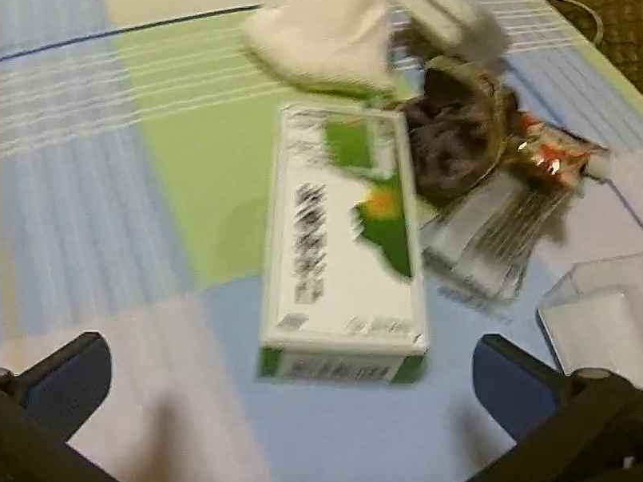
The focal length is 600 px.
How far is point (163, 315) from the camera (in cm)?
22.3
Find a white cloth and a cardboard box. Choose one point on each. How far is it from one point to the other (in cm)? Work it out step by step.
White cloth: at (319, 25), depth: about 30.3 cm
Cardboard box: at (342, 299), depth: about 20.0 cm
Gap in the image plane: about 12.4 cm
Depth gap = 30.3 - 20.0 = 10.3 cm
Straight-line distance = sqrt(gap in the image plane^2 + depth gap^2) = sqrt(12.4^2 + 10.3^2) = 16.1 cm
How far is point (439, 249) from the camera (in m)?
0.236
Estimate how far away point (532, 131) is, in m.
0.257
